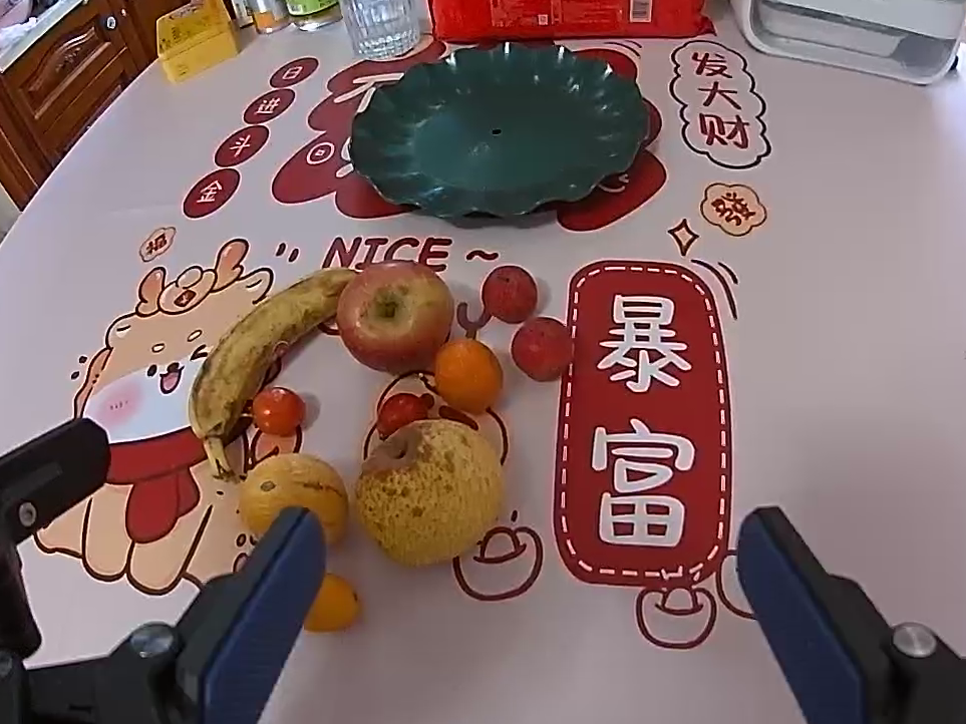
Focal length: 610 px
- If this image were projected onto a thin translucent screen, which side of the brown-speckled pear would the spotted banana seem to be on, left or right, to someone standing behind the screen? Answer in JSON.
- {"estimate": "right"}
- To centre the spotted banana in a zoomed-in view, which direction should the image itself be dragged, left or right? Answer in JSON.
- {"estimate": "right"}
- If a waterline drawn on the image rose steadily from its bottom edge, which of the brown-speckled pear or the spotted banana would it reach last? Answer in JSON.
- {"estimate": "the spotted banana"}
